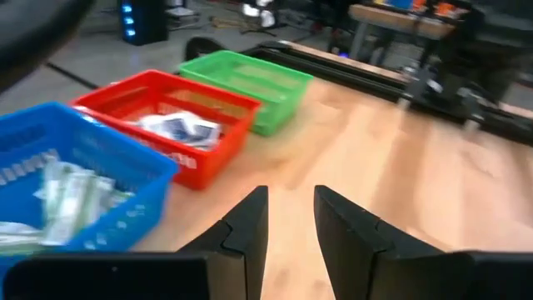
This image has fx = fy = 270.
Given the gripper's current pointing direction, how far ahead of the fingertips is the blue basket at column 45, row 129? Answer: Roughly 13.5 centimeters
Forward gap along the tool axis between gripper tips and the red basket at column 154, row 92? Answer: Roughly 24.3 centimeters
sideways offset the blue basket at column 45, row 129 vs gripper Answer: Left: 21.1 centimeters
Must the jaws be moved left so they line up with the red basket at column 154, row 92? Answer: Yes
